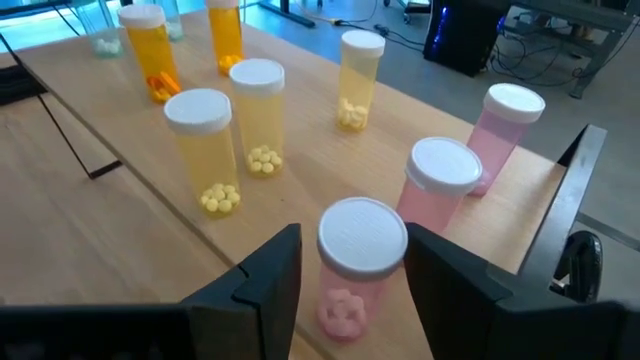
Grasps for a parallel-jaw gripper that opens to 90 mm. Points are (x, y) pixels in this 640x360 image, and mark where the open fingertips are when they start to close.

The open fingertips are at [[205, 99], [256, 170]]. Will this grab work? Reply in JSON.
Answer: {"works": false, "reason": "blocked"}

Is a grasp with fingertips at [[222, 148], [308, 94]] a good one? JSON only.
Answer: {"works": false, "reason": "blocked"}

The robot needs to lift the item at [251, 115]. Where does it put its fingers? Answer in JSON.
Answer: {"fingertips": [[218, 113], [307, 127]]}

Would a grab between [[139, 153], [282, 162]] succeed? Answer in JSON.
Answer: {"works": true}

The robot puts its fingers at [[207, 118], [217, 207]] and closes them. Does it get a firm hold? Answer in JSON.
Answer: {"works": false, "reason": "blocked"}

